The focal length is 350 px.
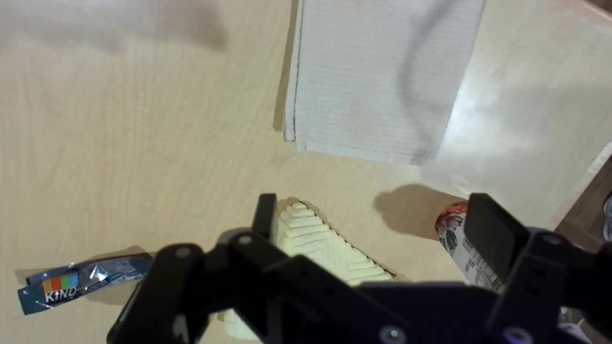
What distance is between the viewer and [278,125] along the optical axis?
39.4 cm

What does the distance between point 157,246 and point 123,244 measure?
0.132 feet

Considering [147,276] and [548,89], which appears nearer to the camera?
[147,276]

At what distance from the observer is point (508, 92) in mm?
391

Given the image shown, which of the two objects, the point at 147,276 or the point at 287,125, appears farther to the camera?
the point at 287,125

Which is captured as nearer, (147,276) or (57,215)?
(147,276)

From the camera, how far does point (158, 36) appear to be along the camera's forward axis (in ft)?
1.16

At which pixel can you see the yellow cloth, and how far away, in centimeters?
(329,246), 43.3 centimeters

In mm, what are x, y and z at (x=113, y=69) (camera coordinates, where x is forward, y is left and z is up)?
(363, 200, 108)

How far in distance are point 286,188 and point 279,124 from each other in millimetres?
78

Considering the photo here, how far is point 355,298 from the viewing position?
0.08 m

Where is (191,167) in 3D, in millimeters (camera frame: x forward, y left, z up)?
(407, 134, 6)

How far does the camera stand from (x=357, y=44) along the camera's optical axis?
36.3 centimetres

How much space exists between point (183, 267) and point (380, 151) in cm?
33.6

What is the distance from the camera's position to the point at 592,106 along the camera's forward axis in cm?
39.9

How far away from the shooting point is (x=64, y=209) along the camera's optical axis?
0.42 metres

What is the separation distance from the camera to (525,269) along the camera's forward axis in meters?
0.09

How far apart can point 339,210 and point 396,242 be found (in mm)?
90

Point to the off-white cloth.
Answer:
(378, 80)
